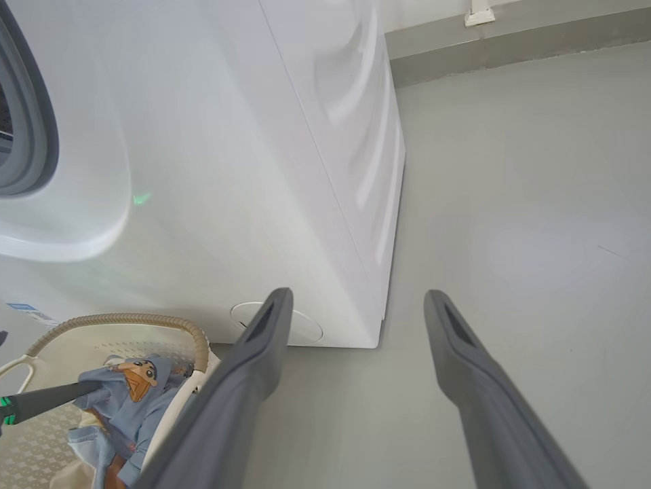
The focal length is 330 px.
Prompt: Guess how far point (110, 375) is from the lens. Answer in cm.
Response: roughly 36.0 centimeters

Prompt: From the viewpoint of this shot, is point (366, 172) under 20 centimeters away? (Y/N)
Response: N

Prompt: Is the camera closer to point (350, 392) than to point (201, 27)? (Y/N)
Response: N

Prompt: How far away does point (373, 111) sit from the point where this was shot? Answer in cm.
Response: roughly 38.7 centimeters

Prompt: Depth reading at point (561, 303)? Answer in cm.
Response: roughly 33.7 centimeters

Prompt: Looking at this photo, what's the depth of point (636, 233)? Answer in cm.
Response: roughly 35.5 centimeters

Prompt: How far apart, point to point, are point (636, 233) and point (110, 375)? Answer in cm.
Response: roughly 60.9 centimeters

